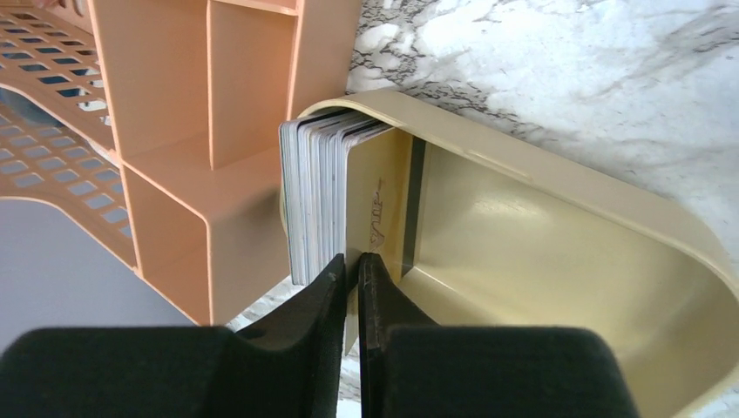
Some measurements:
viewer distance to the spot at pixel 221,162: 0.19 metres
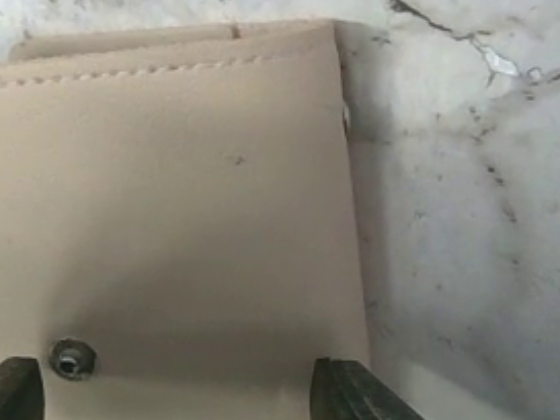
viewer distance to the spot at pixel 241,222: 0.14 metres
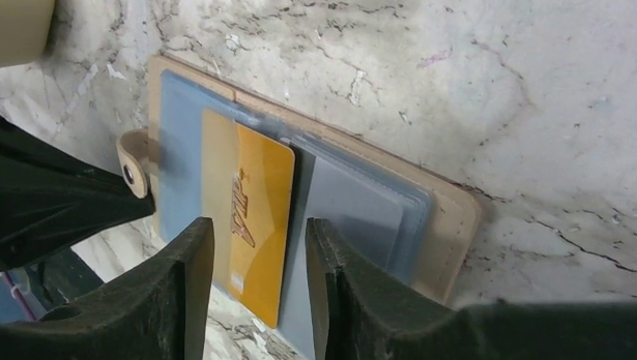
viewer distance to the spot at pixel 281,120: 0.17 metres
